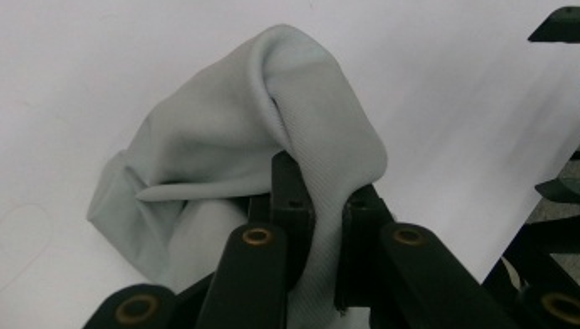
The camera's distance to the spot at pixel x=520, y=46 comes out to 354 millimeters.
From the lens, the spot at pixel x=54, y=219 is about 291 millimeters away.
The camera depth at the spot at pixel x=418, y=133 is 335 millimeters.
In the depth comparison of the spot at pixel x=481, y=2 and the spot at pixel x=64, y=262, the closer one is the spot at pixel x=64, y=262.
From the lens, the spot at pixel x=372, y=10 is about 342 millimeters away.
The spot at pixel x=307, y=9 appears at a camera distance of 335 millimeters.
